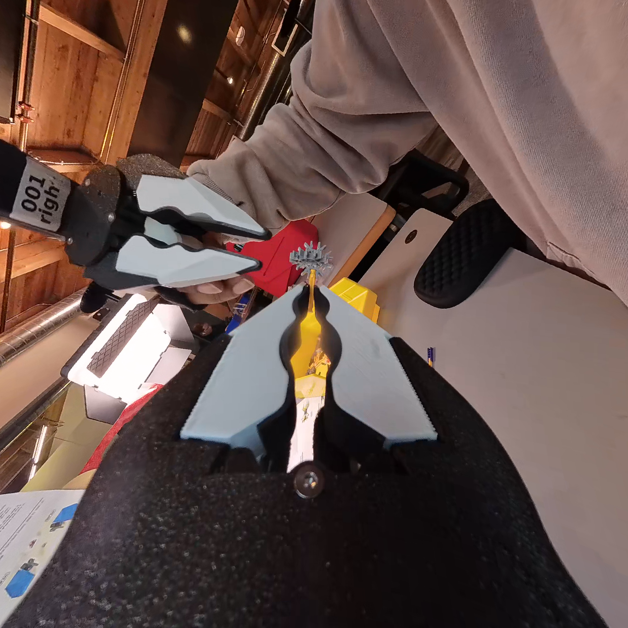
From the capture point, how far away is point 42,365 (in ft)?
11.362

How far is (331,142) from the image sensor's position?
28.8cm

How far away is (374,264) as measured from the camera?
697mm

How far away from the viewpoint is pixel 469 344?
327 millimetres

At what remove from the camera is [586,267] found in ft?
0.726

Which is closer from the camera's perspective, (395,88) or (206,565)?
(206,565)

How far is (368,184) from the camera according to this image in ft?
1.084

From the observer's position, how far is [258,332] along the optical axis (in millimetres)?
99

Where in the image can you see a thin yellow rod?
[311,299]

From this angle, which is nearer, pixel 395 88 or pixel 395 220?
pixel 395 88

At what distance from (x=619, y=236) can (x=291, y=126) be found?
296mm

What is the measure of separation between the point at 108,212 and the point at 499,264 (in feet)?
1.370

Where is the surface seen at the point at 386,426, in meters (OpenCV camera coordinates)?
(0.018, 0.028, 0.067)

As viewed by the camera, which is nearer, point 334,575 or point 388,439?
point 334,575

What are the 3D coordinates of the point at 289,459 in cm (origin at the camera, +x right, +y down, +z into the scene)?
(-5.2, 31.3, 56.8)

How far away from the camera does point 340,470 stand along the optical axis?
0.358 m

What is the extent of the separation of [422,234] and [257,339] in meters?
0.555

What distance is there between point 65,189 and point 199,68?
4.263 m

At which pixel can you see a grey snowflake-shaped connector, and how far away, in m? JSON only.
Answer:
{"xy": [311, 258], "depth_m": 0.157}

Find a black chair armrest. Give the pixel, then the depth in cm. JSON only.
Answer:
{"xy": [465, 251], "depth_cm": 38.2}
